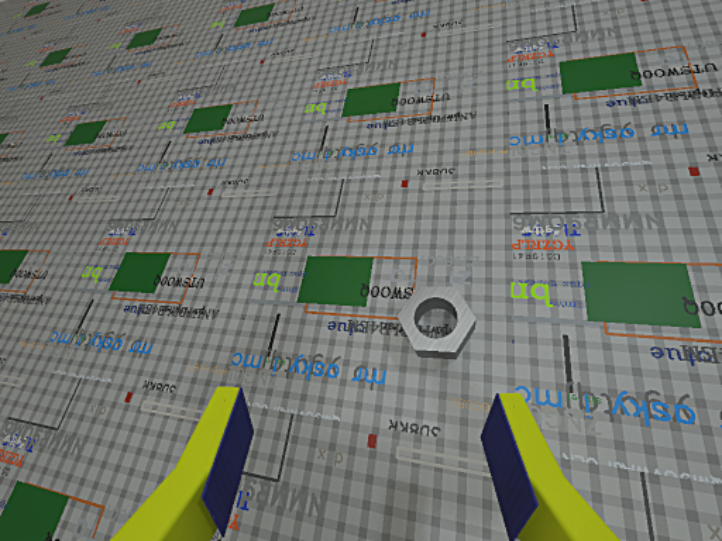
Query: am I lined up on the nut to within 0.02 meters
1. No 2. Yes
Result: 1
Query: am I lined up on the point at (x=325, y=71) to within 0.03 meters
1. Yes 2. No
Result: 2
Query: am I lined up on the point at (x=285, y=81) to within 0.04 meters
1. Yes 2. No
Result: 2
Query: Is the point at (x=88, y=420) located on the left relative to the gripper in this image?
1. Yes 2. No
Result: 1
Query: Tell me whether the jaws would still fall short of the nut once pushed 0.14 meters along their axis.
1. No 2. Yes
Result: 1
